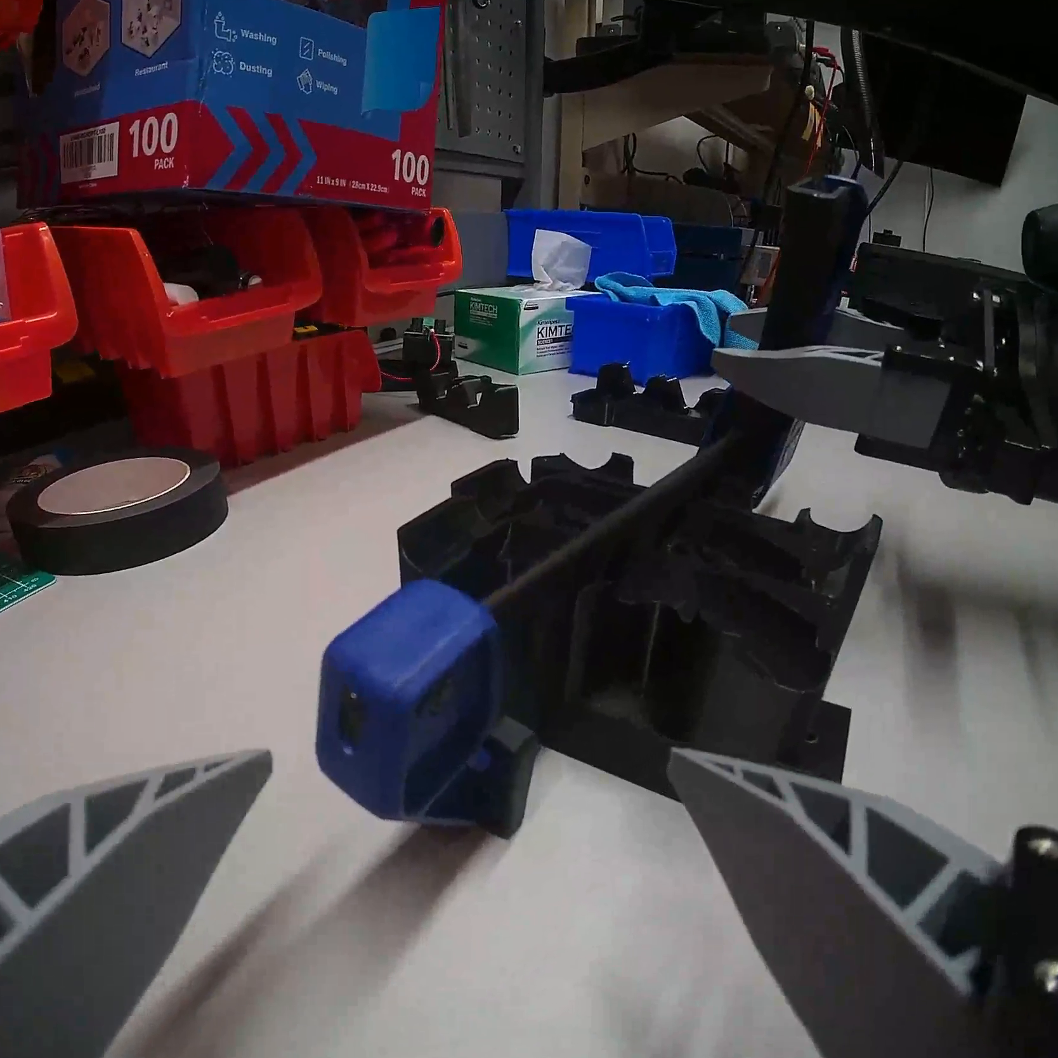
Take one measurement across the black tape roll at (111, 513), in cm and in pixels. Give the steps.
Real span ≈ 10.4 cm
Opposite edges: (15, 537), (224, 485)
Span in the image = √((224 - 15)² + (537 - 485)²) = 215 px
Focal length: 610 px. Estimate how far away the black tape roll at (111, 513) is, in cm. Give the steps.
Depth = focal length × real span / span in the image = 610 × 10.4 / 215 = 29.5 cm
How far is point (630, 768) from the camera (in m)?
0.17
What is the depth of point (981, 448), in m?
0.20
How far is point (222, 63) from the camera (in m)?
0.22
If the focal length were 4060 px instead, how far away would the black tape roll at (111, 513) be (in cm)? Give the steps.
Depth = focal length × real span / span in the image = 4060 × 10.4 / 215 = 196.4 cm
